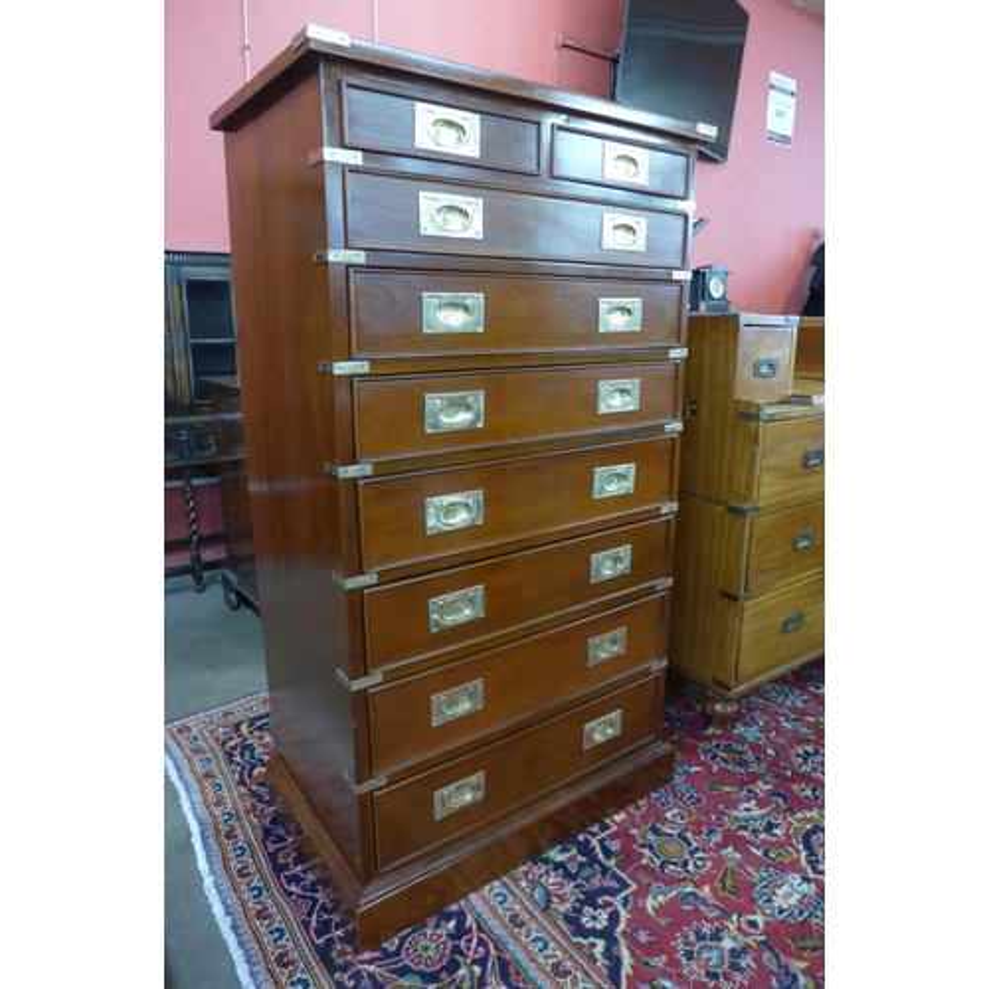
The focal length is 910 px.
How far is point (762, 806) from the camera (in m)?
1.81
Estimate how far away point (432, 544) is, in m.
1.40
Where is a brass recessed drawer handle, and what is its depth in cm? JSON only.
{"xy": [453, 313], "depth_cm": 134.5}
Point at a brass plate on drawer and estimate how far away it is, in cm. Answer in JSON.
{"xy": [448, 129], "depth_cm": 129.2}
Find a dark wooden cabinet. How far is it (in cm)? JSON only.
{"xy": [457, 455], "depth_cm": 139.0}
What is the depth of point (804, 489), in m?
2.01
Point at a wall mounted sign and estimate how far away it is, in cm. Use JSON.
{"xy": [780, 109], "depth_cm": 354.4}
